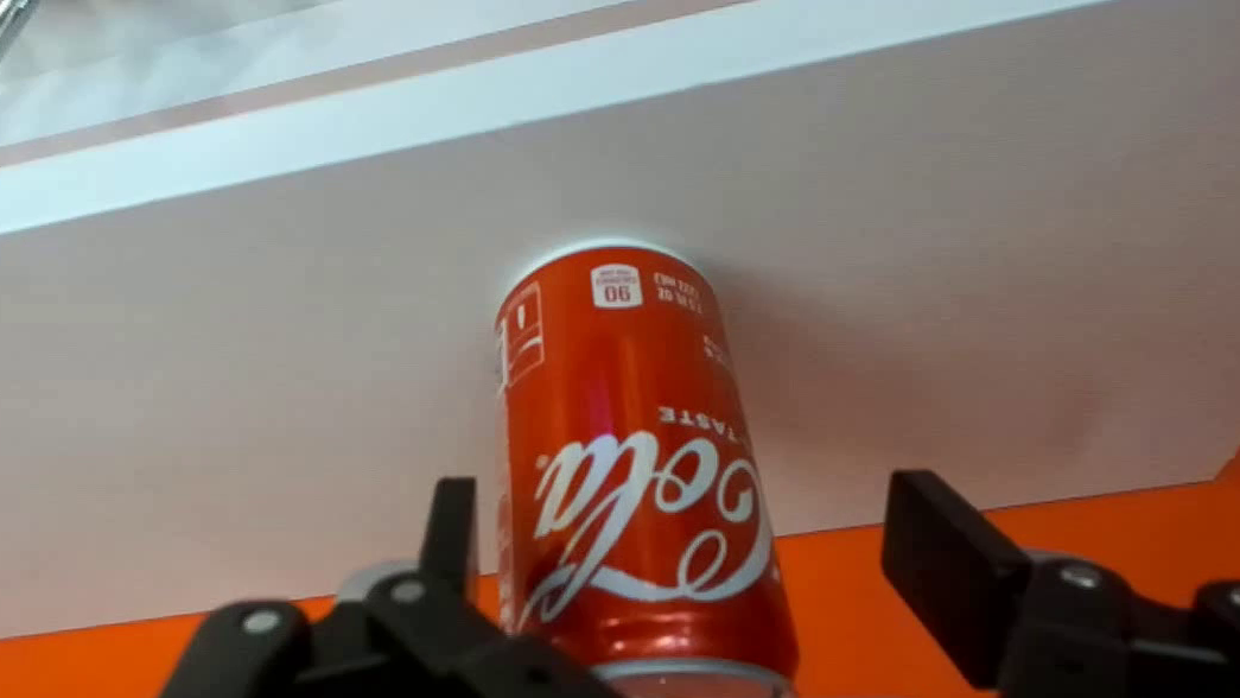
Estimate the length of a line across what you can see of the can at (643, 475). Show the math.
Real span ≈ 5.2 cm
Edge pixels: (506, 478), (759, 474)
Apparent span = √((759 - 506)² + (478 - 474)²) = 253 px
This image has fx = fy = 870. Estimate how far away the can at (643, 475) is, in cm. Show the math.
Depth = focal length × real span / apparent span = 870 × 5.2 / 253 = 17.9 cm
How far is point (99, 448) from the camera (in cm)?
26.4
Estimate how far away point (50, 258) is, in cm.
20.2
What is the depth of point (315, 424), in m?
0.258
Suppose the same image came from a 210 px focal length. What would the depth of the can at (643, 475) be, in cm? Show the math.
Depth = focal length × real span / apparent span = 210 × 5.2 / 253 = 4.3 cm
